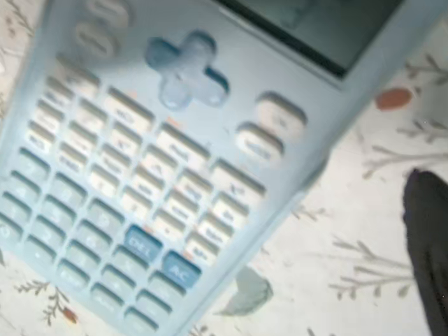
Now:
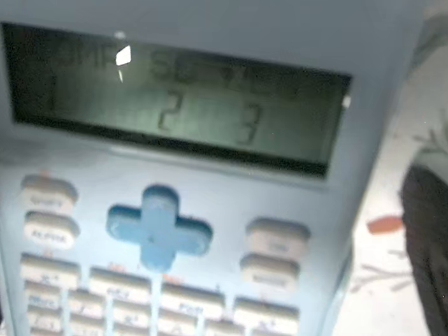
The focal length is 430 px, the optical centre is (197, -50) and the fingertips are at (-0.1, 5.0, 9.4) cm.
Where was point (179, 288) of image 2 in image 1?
[175, 132]
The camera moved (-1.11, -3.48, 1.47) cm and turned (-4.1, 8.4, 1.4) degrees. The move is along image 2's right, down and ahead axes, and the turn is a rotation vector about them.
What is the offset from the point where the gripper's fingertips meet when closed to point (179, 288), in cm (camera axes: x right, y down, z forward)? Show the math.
In image 1: (175, 132)
Lens distortion: small
Corrected for the turn = (175, 132) rotated by (4.1, -8.4, -1.4) degrees = (116, 101)
Disparity in y = 101 - 288 = -187 px
Pixels from centre = 101 - (-50) = 151 px
Depth = (focal length × move down - pixels from centre × move ahead) / disparity = (430 × (-3.48) - 151 × 1.47) / (-187) = (-1496.4 - 221.97) / (-187) = -1718.37 / (-187) = 9.2 cm
Right of the camera ≈ -0.4 cm
Down from the camera ≈ 6.8 cm
From the fingertips = (right, down, depth) - fingertips = (-0.4, 6.8, 9.2) - (-0.1, 5.0, 9.4) = (-0.3, 1.8, -0.2) cm
Between the fingers? maybe
